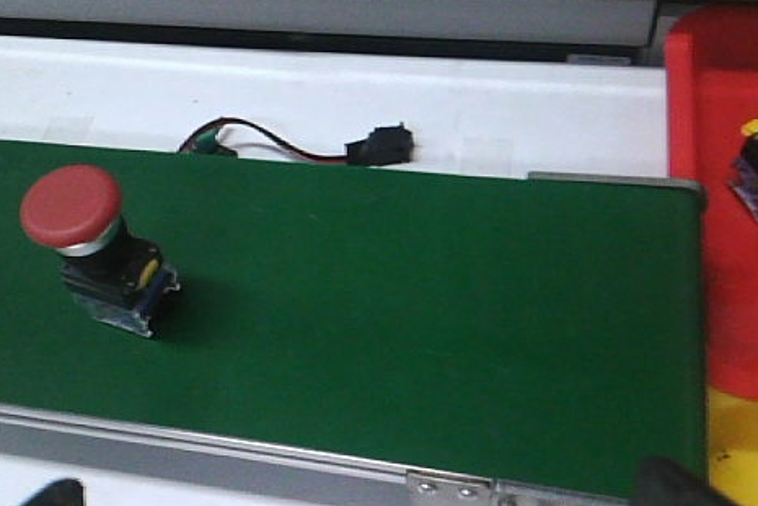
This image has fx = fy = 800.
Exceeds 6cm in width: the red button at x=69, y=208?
no

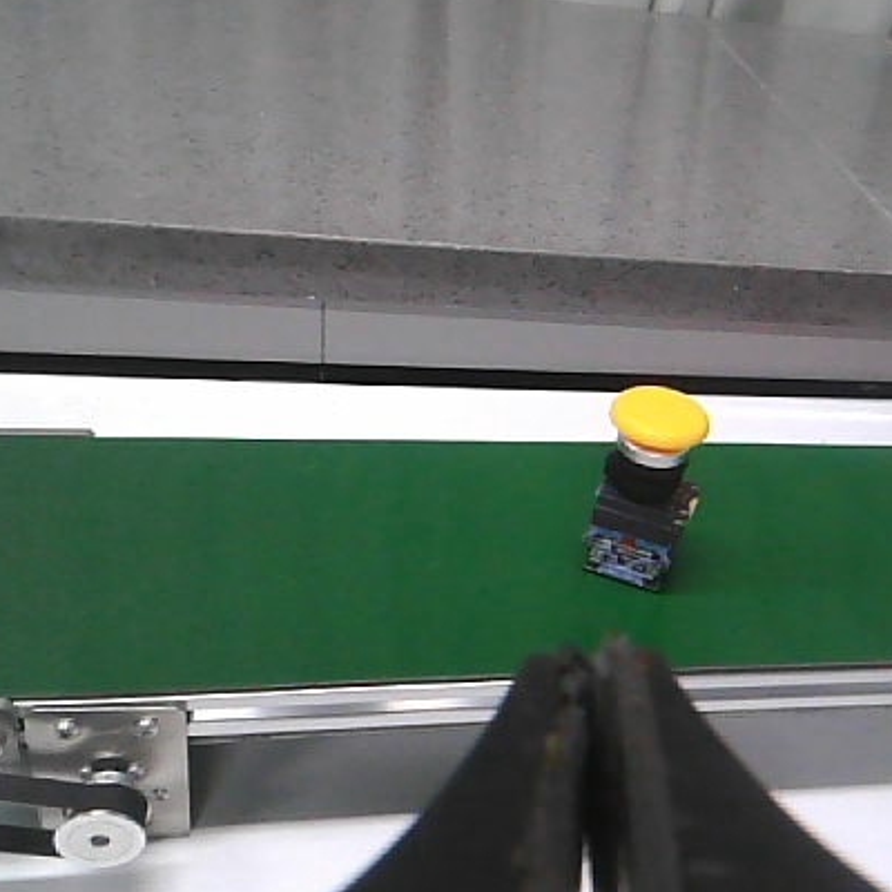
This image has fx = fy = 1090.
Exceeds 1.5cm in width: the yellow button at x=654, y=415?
yes

